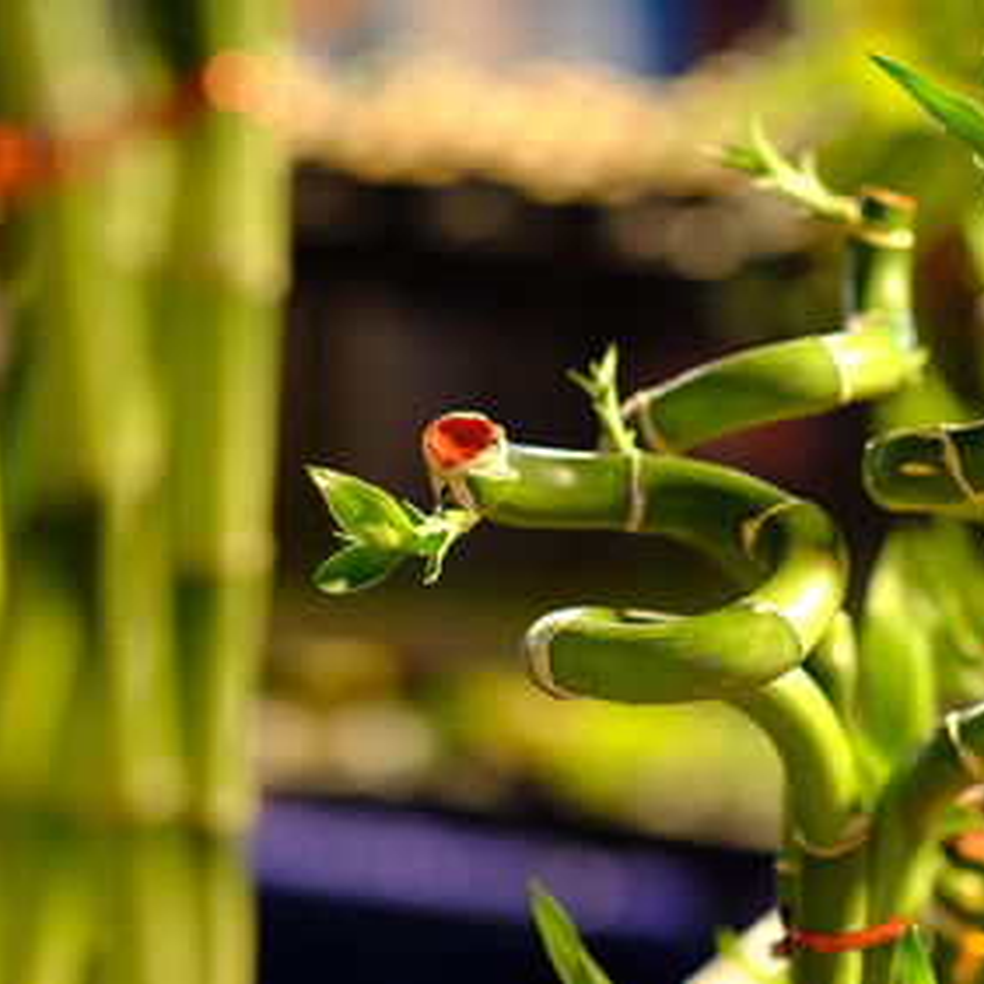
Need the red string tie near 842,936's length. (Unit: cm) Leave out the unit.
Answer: 2.3
